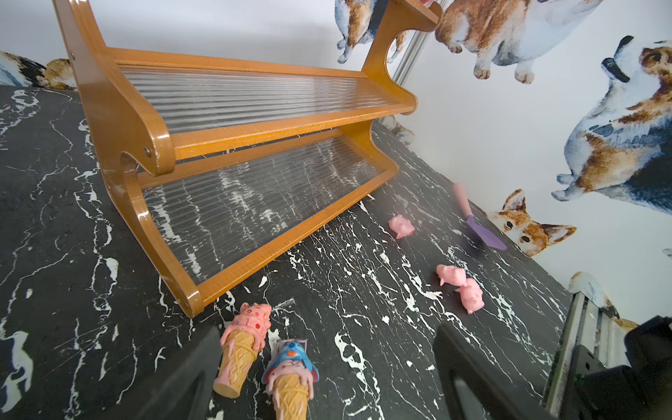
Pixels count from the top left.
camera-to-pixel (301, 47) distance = 57.1 cm.
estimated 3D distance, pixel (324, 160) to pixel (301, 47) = 27.7 cm.
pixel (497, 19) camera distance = 60.7 cm.
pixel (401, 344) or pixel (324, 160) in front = Pixel (401, 344).
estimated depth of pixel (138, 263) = 24.7 cm.
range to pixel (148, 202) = 28.9 cm.
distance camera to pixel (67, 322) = 19.6 cm.
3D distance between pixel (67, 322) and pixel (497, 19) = 94.7 cm.
